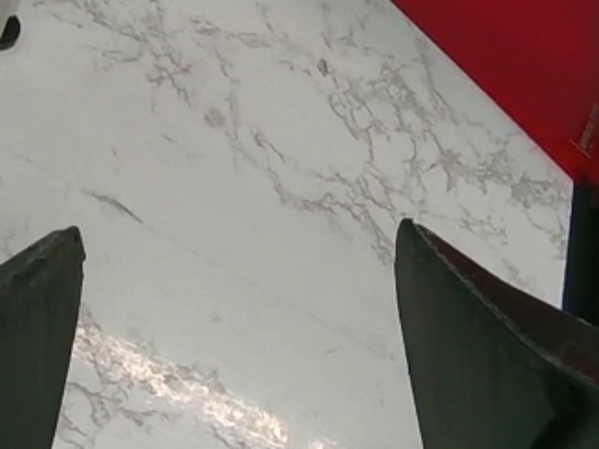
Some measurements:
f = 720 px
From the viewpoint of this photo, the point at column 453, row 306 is 0.110 m away.
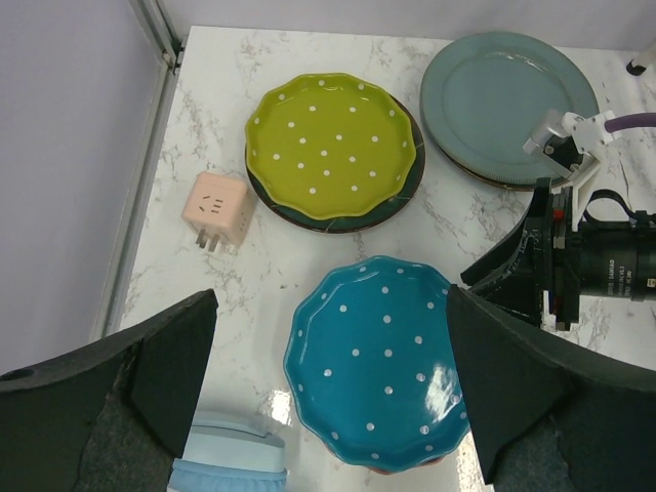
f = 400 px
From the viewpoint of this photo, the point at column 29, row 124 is 0.358 m away.
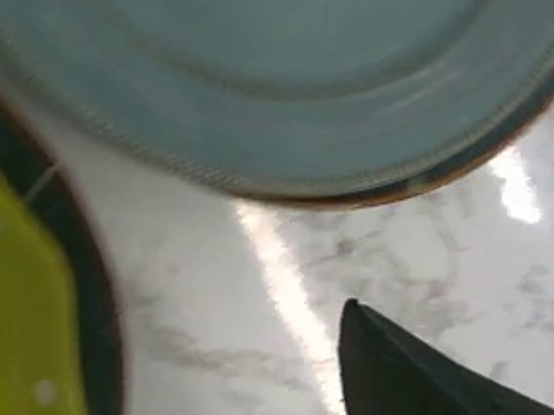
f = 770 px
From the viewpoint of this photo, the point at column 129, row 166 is 0.233 m away.
